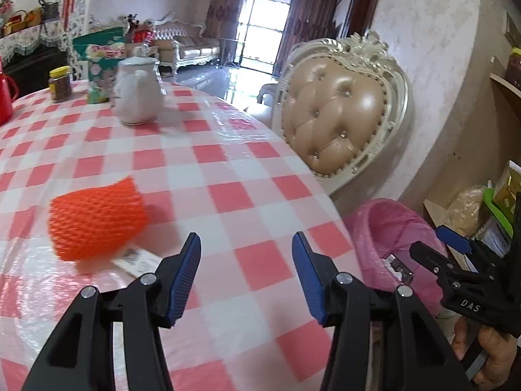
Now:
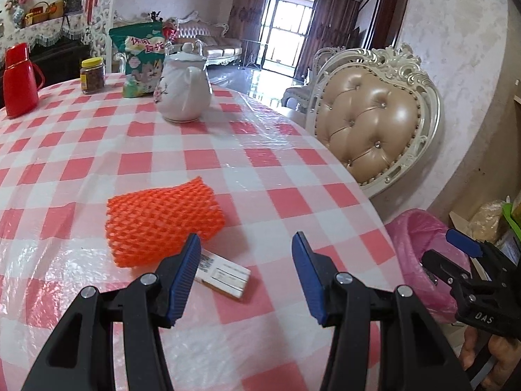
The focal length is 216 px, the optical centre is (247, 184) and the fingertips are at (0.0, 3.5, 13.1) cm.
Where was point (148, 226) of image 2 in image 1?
[78, 222]
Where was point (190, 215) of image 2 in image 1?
[113, 211]
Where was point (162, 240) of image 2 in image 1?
[90, 234]
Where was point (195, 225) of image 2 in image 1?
[118, 220]
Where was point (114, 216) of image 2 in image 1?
[54, 214]
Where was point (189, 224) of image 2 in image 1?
[112, 219]
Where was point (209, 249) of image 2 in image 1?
[138, 244]
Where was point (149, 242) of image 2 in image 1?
[80, 236]
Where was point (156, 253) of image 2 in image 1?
[87, 246]
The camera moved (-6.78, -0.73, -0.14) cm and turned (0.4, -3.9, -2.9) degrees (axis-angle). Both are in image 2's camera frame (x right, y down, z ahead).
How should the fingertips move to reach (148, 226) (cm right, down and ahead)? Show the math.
Match in image 1: (78, 222)
Lens distortion: too large to triangulate
Depth ≈ 17.2 cm
Right of the camera ≈ -8.7 cm
Down from the camera ≈ 3.7 cm
From the fingertips = (right, down, depth) - fingertips = (-8.7, 3.7, 17.2) - (0.0, 3.5, 13.1) = (-8.7, 0.2, 4.1) cm
Between the fingers? no
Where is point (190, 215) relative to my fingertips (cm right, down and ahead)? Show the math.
Match in image 1: (113, 211)
Lens distortion: too large to triangulate
Depth ≈ 19.1 cm
Right of the camera = (x - centre x) × depth / focal length = (190 - 247) × 19.1 / 216 = -5.0 cm
Down from the camera = (y - centre y) × depth / focal length = (215 - 184) × 19.1 / 216 = 2.7 cm
From the fingertips = (right, down, depth) - fingertips = (-5.0, 2.7, 19.1) - (0.0, 3.5, 13.1) = (-5.0, -0.8, 6.0) cm
Between the fingers? no
